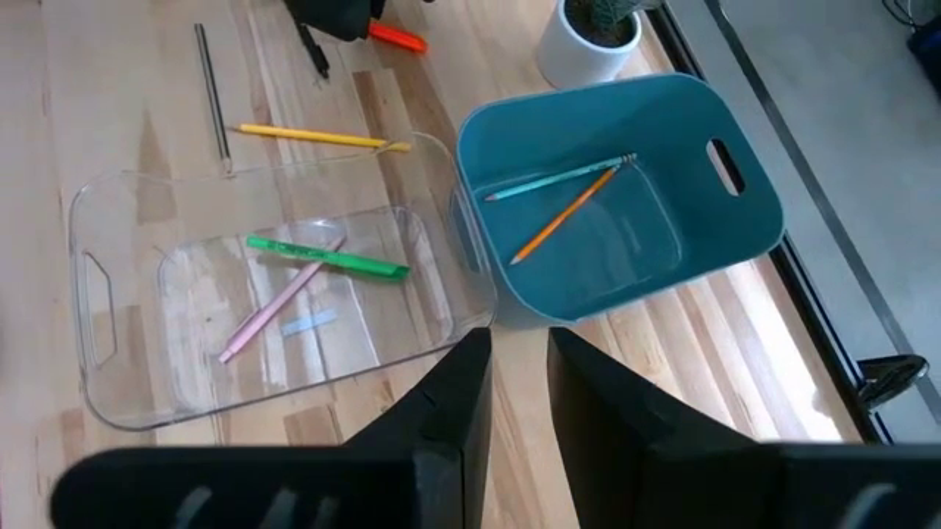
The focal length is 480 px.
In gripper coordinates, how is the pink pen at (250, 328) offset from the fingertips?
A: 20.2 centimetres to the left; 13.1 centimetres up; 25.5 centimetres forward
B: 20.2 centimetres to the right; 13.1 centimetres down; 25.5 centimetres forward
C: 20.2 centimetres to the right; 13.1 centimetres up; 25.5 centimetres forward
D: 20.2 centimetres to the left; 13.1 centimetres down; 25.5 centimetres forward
D
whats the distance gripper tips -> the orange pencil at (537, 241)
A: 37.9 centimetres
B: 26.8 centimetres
A
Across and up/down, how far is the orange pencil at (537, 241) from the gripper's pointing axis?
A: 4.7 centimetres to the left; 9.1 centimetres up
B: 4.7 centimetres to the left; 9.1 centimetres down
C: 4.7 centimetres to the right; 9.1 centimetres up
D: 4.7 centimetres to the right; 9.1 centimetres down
D
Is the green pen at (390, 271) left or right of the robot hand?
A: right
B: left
B
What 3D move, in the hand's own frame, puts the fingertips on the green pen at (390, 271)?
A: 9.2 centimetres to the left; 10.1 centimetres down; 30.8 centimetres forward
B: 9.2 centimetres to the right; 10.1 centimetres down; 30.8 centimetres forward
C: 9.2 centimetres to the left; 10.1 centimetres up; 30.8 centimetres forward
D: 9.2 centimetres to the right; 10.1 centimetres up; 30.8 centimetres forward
A
